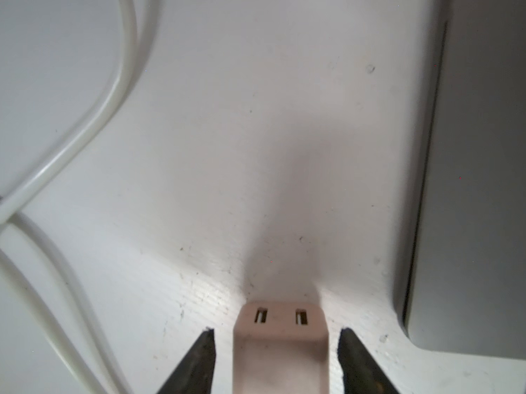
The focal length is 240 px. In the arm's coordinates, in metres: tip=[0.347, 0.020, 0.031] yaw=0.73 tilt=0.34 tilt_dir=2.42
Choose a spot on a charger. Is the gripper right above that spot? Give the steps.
Charger: at (280, 333)
Where the gripper would land: (273, 339)
Gap right in the image ≈ 0.003 m
Gap up in the image ≈ 0.002 m
Image right, in the arm's axes = (cos(yaw), sin(yaw)) = (cos(0.73), sin(0.73)) = (0.745, 0.667)
Image up, in the arm's axes = (-sin(yaw), cos(yaw)) = (-0.667, 0.745)
Move = gap right * image right + gap up * image up = 0.003 * (0.745, 0.667) + 0.002 * (-0.667, 0.745) = (0.001, 0.003) m
Target = tip + move = (0.347, 0.020) + (0.001, 0.003) = (0.348, 0.023) m
Length of the move = sqrt(0.001^2 + 0.003^2) = 0.003 m
Lined up (within 0.02 m)? 0.003 < 0.02, so yes
